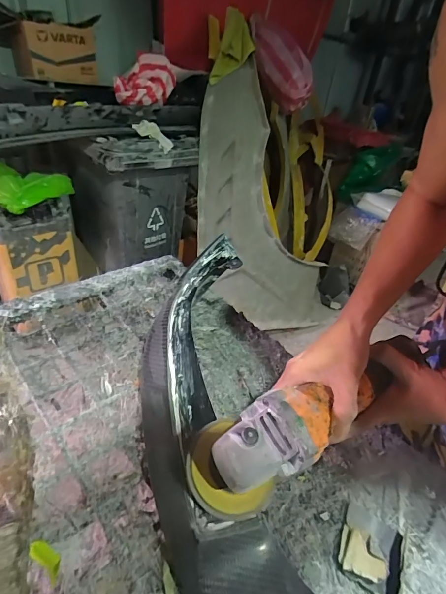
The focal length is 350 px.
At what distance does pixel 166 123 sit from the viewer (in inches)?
61.28

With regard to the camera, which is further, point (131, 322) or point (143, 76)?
point (143, 76)

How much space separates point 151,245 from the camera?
1746mm

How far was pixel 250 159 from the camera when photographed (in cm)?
162.3

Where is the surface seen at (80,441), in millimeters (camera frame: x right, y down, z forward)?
(-170, 174, 418)

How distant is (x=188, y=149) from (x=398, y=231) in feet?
4.411

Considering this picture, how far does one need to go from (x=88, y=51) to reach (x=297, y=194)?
136.4 centimetres

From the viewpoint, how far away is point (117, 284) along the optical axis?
652mm

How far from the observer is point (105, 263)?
5.831 ft

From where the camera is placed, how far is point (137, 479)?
0.398m

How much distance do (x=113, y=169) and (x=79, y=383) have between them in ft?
3.558

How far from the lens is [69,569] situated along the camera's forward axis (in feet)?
1.060

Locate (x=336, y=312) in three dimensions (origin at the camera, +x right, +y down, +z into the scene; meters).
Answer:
(0.701, 0.096, 2.156)

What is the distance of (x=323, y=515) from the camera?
0.385 meters

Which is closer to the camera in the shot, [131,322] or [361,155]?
[131,322]

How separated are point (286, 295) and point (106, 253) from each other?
0.949 m

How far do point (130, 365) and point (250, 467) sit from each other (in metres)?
0.277

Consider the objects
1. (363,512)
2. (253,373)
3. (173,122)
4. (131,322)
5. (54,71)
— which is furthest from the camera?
(173,122)

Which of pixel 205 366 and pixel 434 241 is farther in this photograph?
pixel 205 366

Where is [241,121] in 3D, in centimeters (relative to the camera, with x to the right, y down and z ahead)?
(8.4, -79.9, 158.4)

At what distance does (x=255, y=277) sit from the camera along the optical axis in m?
1.708

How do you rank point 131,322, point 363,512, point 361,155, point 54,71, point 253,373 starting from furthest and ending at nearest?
point 361,155 > point 54,71 > point 131,322 > point 253,373 > point 363,512

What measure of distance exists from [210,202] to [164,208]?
0.773 ft
